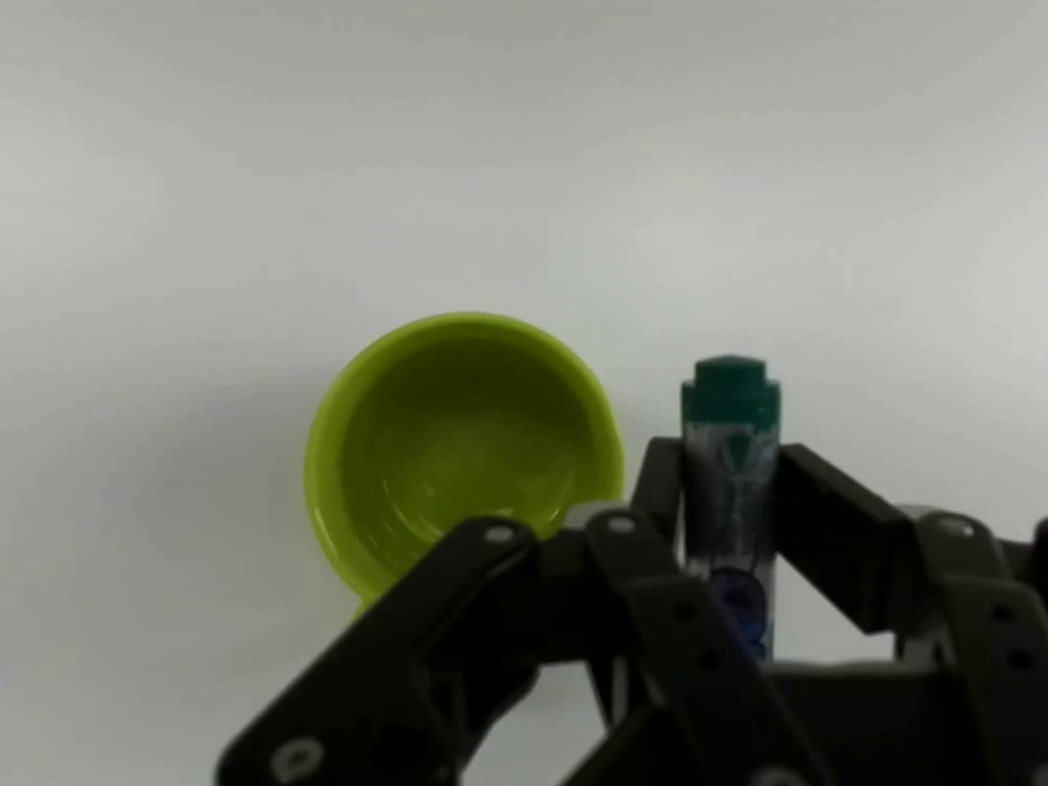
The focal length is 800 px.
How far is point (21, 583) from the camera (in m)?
0.290
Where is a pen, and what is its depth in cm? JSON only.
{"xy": [734, 407], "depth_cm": 15.2}
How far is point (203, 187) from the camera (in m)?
0.302
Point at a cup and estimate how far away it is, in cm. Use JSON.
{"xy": [462, 425], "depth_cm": 30.2}
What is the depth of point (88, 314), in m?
0.296
